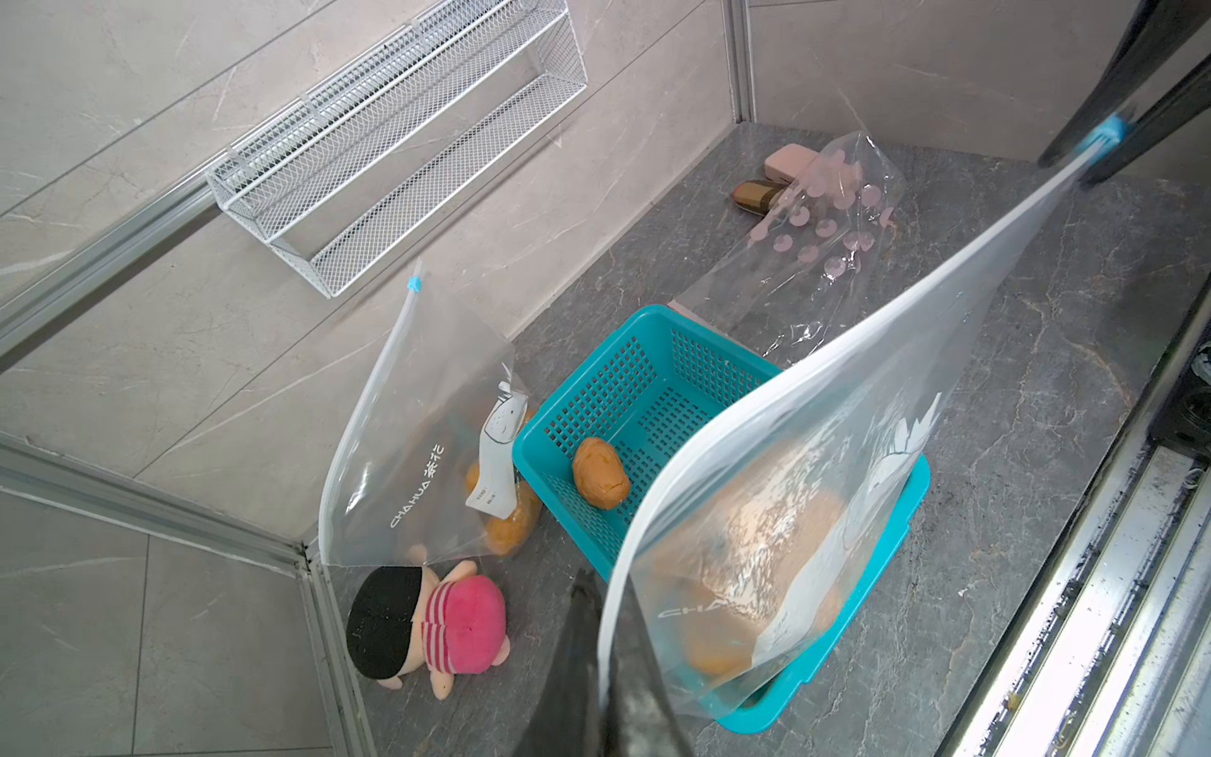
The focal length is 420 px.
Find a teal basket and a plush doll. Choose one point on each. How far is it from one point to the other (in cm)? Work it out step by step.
Teal basket: at (662, 376), depth ≈ 59.6 cm
Plush doll: at (418, 619), depth ≈ 46.7 cm
Gap across the image ≈ 37.8 cm
Depth gap = 59.6 - 46.7 = 12.9 cm
Straight-line distance = √(gap across the image² + depth gap²) = √(37.8² + 12.9²) = 39.9 cm
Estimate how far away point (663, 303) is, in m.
0.700
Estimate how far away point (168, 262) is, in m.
0.473
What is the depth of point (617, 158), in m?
0.798
